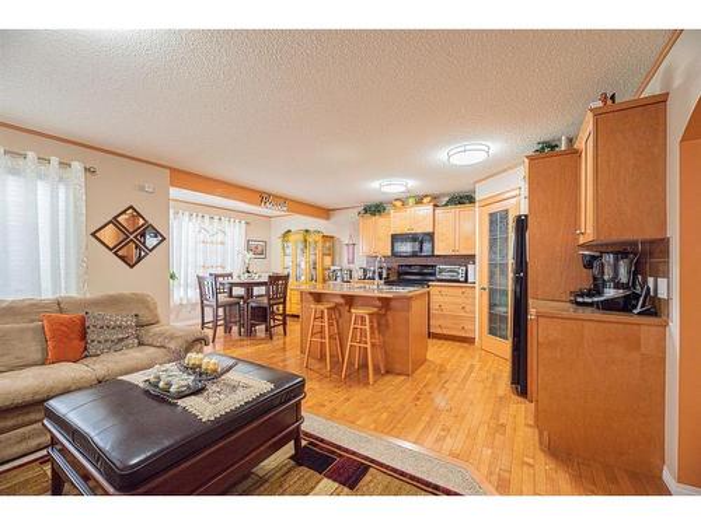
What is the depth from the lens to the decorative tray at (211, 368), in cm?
181.9
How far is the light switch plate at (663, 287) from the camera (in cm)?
168.9
